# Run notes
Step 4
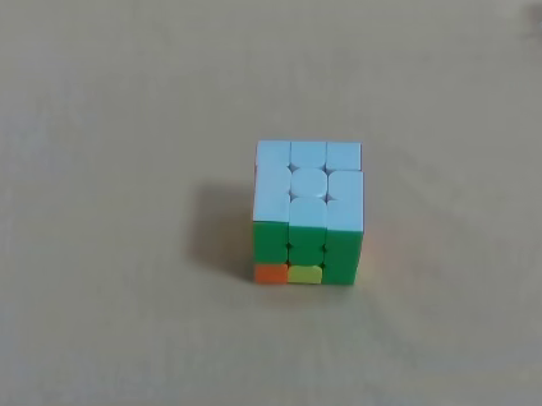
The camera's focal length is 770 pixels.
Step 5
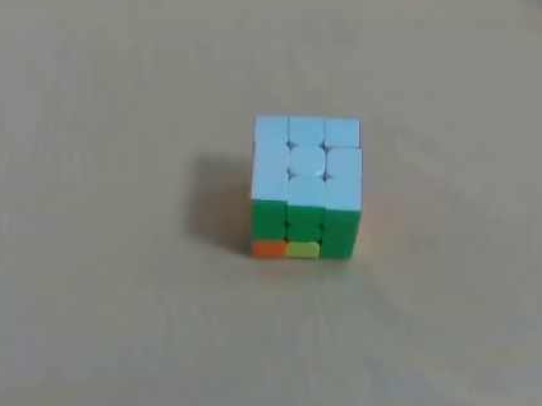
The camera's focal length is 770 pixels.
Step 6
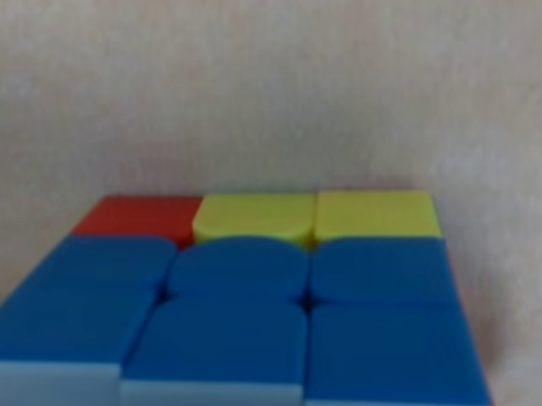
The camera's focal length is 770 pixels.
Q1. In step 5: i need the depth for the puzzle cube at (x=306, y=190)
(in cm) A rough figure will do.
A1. 31

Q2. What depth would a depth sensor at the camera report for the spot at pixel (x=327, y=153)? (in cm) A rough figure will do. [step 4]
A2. 34

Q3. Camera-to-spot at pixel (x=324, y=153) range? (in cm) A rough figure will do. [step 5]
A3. 33

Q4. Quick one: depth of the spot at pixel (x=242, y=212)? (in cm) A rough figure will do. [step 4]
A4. 38

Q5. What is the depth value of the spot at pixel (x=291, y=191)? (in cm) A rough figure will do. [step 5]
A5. 31

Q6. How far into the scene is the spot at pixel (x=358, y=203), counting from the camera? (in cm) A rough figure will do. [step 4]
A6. 32

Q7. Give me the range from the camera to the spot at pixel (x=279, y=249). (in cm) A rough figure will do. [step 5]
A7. 34

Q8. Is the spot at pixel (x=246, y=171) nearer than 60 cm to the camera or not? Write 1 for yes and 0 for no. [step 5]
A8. 1

